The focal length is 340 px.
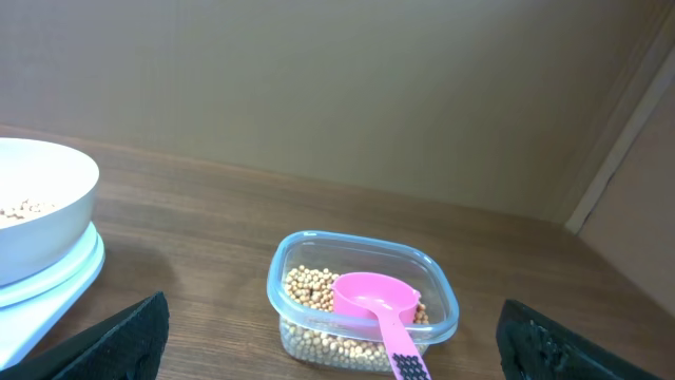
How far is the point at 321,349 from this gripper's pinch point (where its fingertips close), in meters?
0.204

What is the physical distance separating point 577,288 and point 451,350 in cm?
27.7

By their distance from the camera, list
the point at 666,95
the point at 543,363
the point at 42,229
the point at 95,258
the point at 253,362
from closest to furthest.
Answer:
1. the point at 543,363
2. the point at 42,229
3. the point at 253,362
4. the point at 95,258
5. the point at 666,95

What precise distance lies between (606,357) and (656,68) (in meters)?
0.749

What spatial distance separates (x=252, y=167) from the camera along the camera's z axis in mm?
628

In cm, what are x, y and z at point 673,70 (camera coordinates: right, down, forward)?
(56.0, -19.7, 56.2)

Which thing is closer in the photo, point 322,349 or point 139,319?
point 139,319

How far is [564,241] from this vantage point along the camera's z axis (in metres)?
0.627

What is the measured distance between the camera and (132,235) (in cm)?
39.3

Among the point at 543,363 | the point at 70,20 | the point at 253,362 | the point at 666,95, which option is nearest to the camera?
the point at 543,363

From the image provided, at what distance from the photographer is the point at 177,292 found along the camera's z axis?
332 mm

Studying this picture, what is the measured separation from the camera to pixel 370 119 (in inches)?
23.51

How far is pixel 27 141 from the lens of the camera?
32.7 centimetres

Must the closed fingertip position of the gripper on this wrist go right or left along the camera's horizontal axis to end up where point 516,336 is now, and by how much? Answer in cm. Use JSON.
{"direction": "right", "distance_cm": 4.6}

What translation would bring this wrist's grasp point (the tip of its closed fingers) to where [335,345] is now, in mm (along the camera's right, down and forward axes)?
(2, 90, 178)

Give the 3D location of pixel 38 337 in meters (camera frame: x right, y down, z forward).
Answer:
(-0.219, 0.110, 0.251)

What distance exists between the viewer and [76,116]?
0.579 m

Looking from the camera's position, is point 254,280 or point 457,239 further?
point 457,239

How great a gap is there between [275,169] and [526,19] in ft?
1.582

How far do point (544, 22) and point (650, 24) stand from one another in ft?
0.570

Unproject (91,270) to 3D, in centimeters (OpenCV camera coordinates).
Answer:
(-22.0, 7.4, 30.6)

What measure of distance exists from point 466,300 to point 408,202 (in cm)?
24.9

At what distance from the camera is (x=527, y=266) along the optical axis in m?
0.516

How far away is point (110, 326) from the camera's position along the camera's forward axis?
72 mm

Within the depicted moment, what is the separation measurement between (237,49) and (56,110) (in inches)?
13.02

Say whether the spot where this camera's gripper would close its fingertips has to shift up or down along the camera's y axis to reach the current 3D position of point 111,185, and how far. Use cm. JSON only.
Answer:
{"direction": "up", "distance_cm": 4.1}
